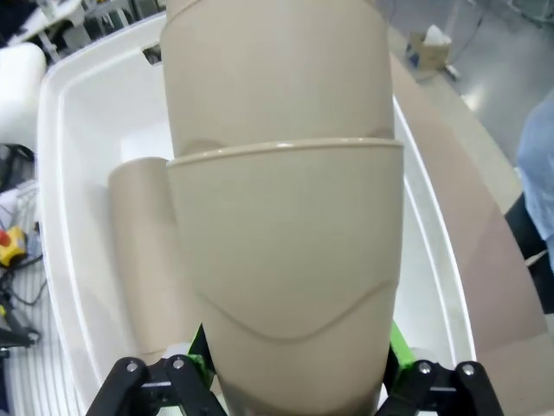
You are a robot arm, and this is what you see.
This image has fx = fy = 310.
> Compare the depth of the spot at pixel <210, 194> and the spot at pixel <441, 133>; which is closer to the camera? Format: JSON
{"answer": "spot at pixel <210, 194>"}
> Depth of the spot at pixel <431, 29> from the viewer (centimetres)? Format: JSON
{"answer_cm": 171.8}
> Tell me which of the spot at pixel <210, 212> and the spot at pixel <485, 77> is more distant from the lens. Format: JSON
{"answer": "spot at pixel <485, 77>"}
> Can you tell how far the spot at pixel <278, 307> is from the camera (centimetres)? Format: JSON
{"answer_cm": 6.8}
